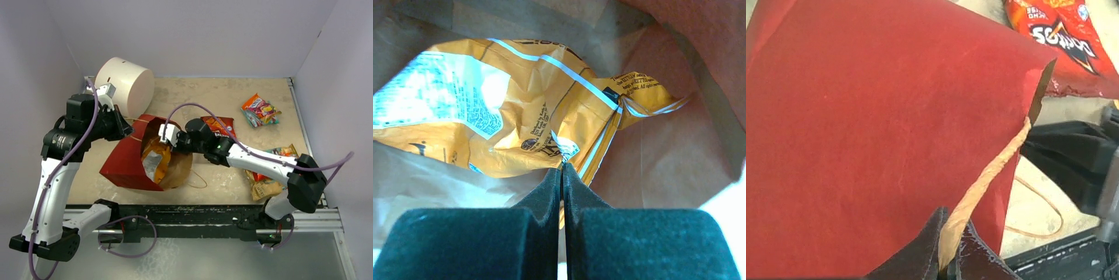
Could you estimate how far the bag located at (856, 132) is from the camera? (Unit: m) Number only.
0.269

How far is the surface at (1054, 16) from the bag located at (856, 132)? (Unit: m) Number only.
0.364

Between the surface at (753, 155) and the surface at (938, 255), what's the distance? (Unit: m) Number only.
0.250

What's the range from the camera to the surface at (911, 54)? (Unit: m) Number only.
0.267

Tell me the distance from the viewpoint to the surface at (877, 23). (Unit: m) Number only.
0.285

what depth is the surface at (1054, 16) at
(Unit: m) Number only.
0.496

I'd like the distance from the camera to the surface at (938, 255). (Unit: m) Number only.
0.093

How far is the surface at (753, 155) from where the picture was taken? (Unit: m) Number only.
0.297

